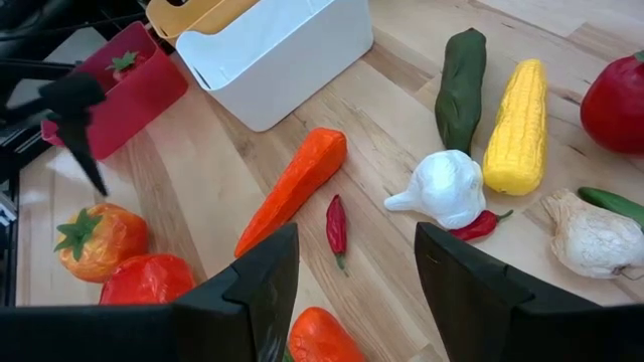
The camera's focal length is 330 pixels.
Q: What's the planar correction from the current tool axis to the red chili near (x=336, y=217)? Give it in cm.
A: 0.2 centimeters left and 6.9 centimeters down.
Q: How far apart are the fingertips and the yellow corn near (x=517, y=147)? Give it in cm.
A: Roughly 17.6 centimeters.
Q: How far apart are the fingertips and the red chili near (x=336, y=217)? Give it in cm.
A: Roughly 16.9 centimeters.
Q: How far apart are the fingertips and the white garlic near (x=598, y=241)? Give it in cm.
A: Roughly 16.2 centimeters.
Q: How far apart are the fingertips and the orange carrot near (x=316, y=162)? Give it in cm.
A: Roughly 18.6 centimeters.
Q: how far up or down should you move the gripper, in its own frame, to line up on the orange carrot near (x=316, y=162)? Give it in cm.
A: 2.9 centimeters down.
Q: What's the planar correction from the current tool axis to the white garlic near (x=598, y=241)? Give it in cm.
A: 14.4 centimeters right and 4.0 centimeters down.
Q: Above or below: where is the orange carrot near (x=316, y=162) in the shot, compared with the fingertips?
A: Above.
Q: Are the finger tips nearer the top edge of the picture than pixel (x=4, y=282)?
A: Yes.
